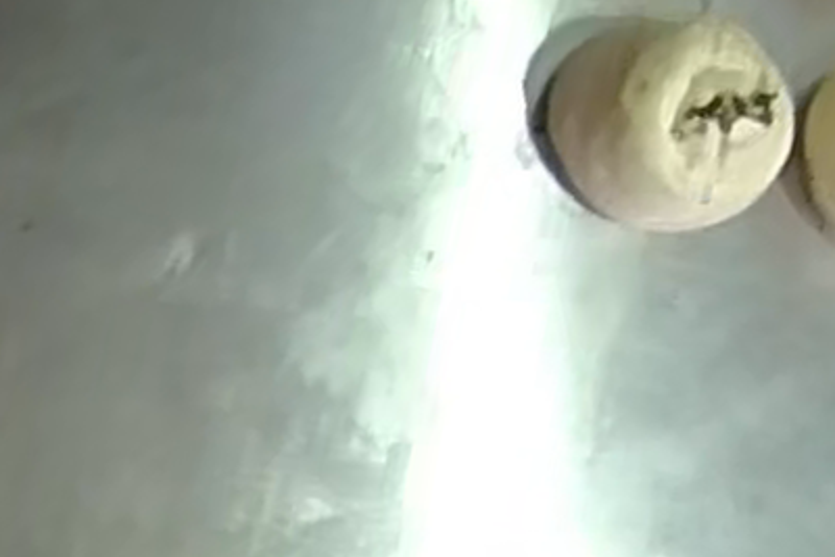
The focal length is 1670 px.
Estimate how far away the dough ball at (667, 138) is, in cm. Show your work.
Edge pixels: (542, 125), (794, 125)
Physical size ≈ 7.9 cm
Size in pixels = 794 − 542 = 252 px
Depth = focal length × physical size ÷ size in pixels = 1670 × 7.9 ÷ 252 = 52.4 cm
